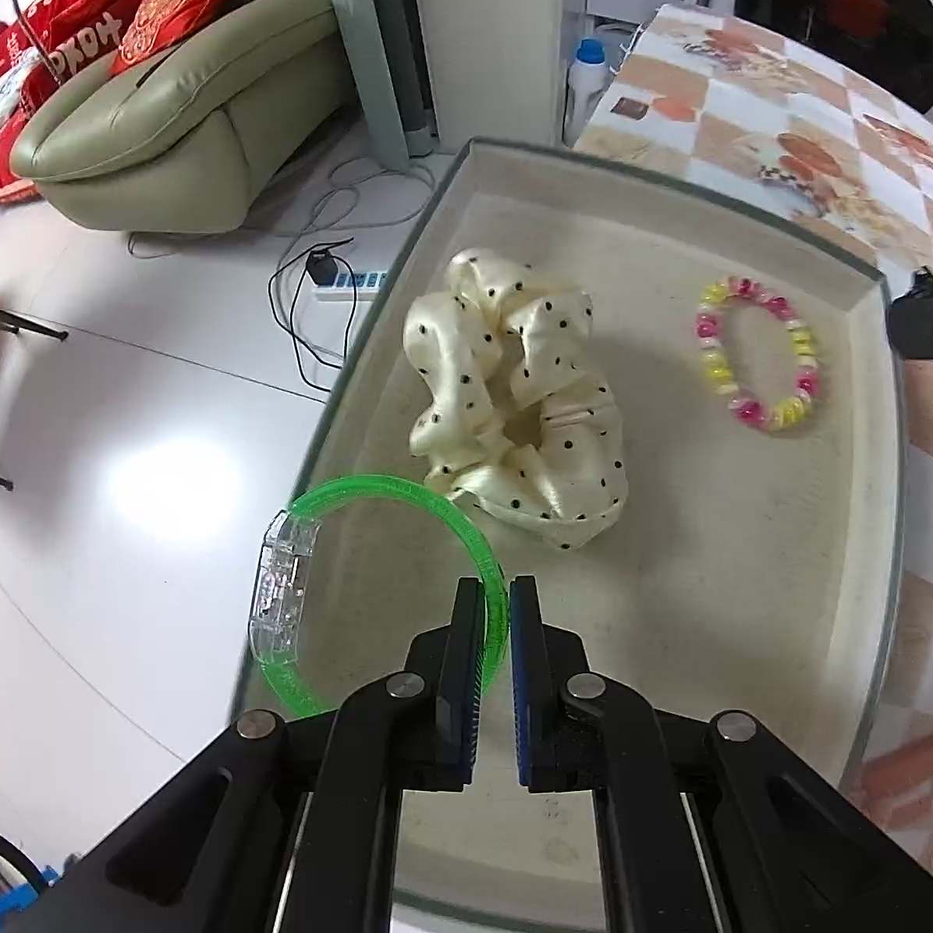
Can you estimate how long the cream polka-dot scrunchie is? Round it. 9 centimetres
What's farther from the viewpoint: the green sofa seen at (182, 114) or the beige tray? the green sofa
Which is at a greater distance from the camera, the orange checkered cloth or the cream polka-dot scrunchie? the orange checkered cloth
